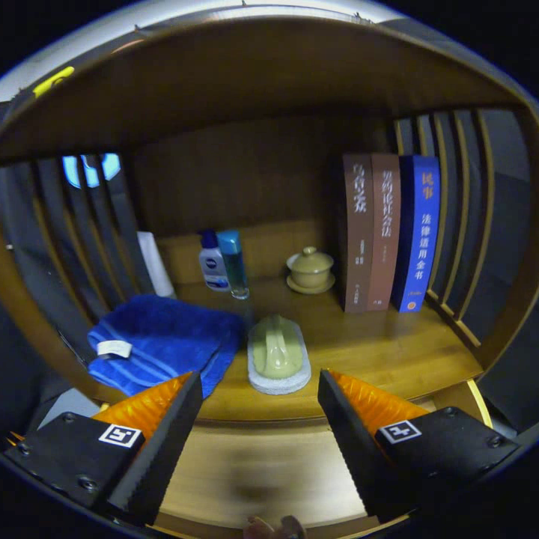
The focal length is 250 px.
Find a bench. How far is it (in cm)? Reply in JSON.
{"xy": [389, 352], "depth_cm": 27.5}
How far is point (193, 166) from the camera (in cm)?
40.0
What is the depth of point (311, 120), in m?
0.34
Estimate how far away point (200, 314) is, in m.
0.32
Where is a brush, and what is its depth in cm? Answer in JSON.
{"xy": [278, 355], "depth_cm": 25.5}
